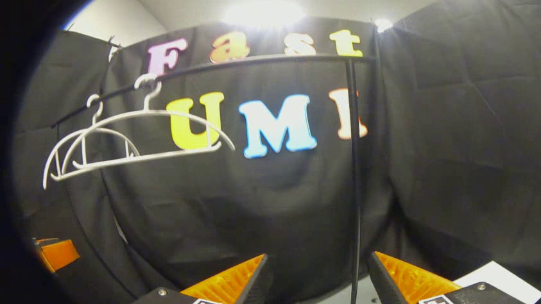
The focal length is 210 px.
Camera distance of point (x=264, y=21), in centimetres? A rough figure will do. 102cm
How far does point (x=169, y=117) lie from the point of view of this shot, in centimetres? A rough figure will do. 101cm
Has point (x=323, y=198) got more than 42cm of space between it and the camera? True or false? true
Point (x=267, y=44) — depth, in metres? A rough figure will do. 1.01m
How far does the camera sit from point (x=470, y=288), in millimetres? 39mm
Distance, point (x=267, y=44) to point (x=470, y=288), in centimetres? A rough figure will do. 124cm
